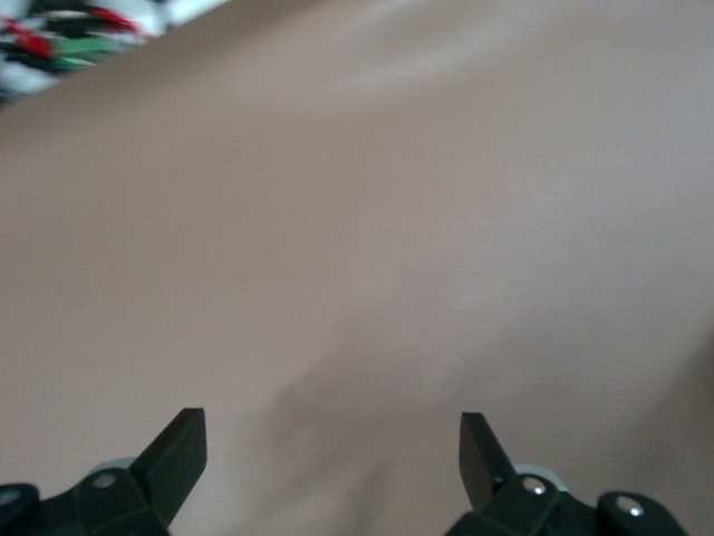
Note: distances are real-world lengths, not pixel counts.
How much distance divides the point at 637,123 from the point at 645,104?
0.018 meters

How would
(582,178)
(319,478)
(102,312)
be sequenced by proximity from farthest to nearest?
(582,178), (102,312), (319,478)

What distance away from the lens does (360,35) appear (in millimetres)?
301

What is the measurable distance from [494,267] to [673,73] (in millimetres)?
207

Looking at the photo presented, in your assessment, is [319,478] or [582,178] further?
[582,178]

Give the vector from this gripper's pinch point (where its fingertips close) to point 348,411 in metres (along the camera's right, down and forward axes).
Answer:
(0.004, 0.007, 0.053)

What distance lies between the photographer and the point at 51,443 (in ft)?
0.676

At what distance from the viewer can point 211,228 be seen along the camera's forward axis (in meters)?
0.247

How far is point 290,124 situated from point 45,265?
162mm

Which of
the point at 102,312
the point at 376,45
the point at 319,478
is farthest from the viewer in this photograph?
the point at 376,45

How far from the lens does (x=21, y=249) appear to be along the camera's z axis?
9.38 inches

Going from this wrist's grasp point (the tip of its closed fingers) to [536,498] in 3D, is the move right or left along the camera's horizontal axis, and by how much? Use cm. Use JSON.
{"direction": "right", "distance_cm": 5.1}

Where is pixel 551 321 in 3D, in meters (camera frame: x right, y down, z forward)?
(0.106, 0.027, 0.238)

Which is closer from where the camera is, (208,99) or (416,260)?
(416,260)

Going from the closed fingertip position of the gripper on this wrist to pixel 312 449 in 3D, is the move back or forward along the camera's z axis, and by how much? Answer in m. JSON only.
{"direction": "forward", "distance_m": 0.046}

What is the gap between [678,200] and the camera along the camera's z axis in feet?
0.880

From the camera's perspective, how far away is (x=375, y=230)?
25.1 cm

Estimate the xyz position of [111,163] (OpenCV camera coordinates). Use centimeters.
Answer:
(-15.0, -6.6, 25.8)

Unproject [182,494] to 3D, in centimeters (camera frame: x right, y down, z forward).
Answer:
(-5.5, 6.8, 13.2)

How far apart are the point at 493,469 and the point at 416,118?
223mm

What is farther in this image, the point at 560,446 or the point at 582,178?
the point at 582,178

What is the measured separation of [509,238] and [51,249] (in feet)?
0.853

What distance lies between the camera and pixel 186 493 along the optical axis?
13.5 cm

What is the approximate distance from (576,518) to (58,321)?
0.246 metres

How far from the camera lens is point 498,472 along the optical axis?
11.4 centimetres

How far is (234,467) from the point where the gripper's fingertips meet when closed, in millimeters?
72

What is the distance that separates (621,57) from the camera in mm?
306
